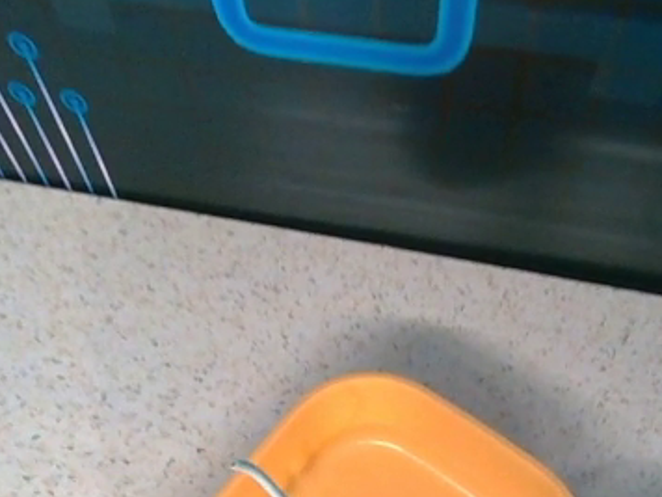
For this image, determine the depth of the point at [179, 246]. Measure in cm.
51 centimeters.

How much distance separates the camera from the point at [170, 460] (cm)?
42 centimeters.

How far does the camera sit from the point at [339, 362] (cm)?
45 centimeters.

Estimate the camera's range to the point at [629, 220]. Measure in cm.
43 centimeters.

i need the depth for the point at [13, 250]
Measure in cm.
52 centimeters.

Let me know the depth of the point at [45, 462]. Measure in cm.
42 centimeters.

